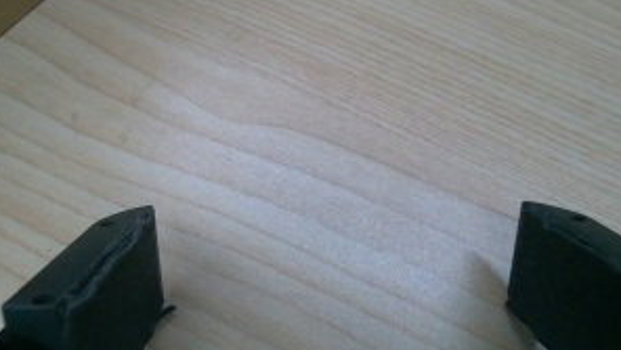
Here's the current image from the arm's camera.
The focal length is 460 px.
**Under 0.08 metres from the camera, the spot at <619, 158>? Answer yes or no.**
no

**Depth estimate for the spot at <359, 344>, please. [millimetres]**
Its depth is about 96 millimetres.

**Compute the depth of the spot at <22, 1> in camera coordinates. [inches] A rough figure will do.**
Around 5 inches.

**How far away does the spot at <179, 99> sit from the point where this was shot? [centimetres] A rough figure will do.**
The spot at <179, 99> sits about 13 centimetres away.

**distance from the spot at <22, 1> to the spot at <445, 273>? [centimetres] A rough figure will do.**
Approximately 15 centimetres.

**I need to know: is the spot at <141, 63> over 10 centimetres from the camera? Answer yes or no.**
yes

